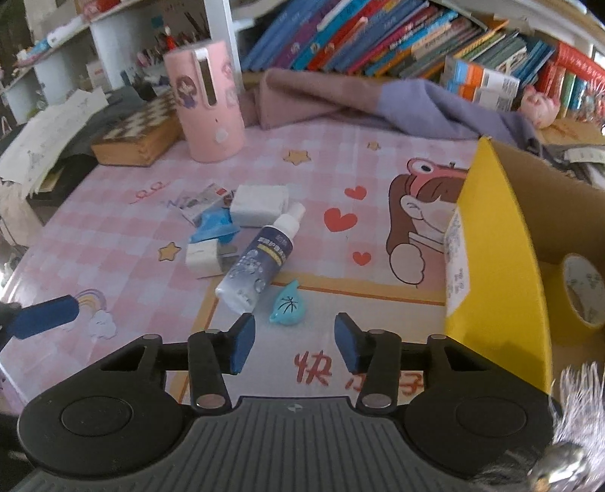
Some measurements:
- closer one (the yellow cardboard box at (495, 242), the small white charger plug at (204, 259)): yellow cardboard box
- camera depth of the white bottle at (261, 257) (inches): 9
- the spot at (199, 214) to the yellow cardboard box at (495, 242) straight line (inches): 11
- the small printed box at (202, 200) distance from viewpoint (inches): 12
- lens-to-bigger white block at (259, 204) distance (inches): 11
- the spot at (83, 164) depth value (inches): 16
